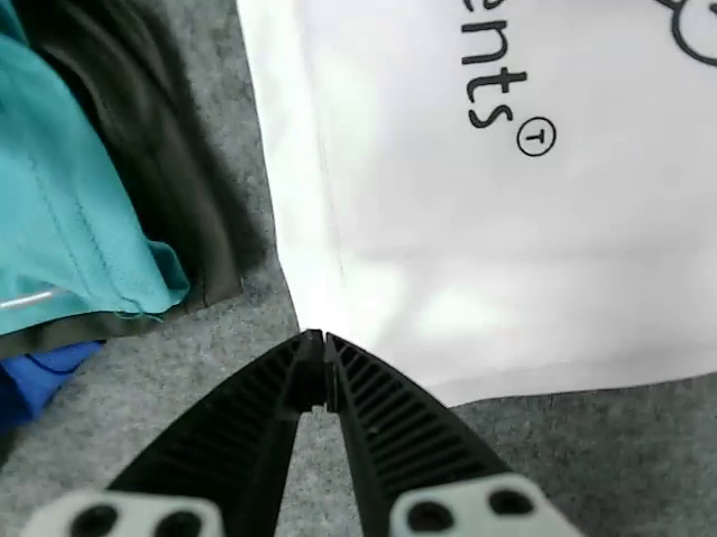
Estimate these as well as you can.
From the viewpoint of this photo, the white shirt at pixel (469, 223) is 6 inches away.
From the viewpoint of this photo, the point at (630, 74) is 6 inches away.
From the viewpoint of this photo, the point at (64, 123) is 5 inches away.
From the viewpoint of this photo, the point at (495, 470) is 3 inches away.
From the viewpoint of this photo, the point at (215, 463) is 3 inches away.
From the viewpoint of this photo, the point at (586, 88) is 6 inches away.
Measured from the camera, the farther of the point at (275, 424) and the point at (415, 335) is the point at (415, 335).
